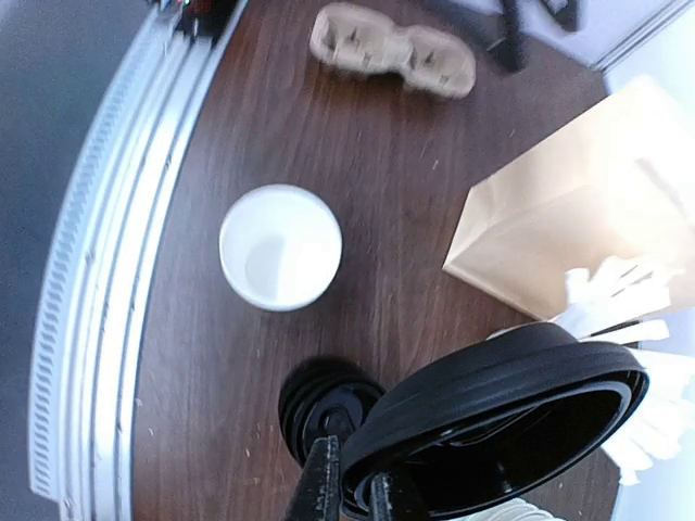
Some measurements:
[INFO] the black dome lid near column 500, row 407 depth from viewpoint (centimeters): 5.8
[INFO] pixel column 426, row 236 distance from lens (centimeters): 40.6
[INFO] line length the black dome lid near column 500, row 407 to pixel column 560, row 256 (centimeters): 27.3
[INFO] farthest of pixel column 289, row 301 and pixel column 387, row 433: pixel column 289, row 301
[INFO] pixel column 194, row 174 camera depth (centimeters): 35.8
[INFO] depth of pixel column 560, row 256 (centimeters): 28.2
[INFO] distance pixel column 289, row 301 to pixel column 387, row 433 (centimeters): 19.4
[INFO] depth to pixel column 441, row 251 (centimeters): 40.7
